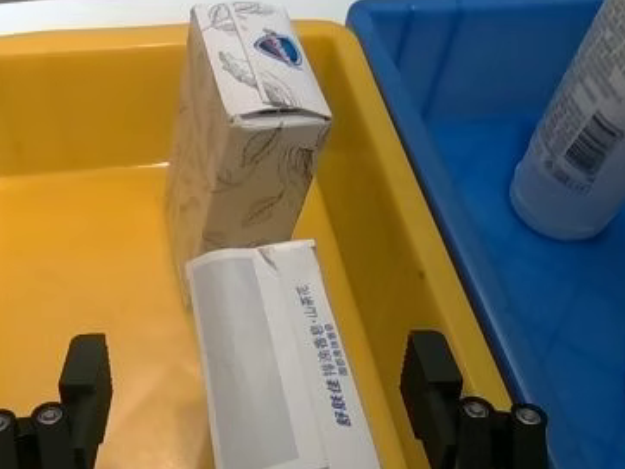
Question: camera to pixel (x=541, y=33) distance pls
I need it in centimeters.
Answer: 35.4 centimeters

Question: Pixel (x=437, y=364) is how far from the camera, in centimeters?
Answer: 16.7 centimeters

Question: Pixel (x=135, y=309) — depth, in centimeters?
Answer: 28.2 centimeters

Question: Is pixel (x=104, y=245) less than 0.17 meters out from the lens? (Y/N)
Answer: N

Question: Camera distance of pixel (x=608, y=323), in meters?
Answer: 0.317 meters

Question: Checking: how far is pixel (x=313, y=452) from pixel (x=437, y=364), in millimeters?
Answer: 41 millimeters

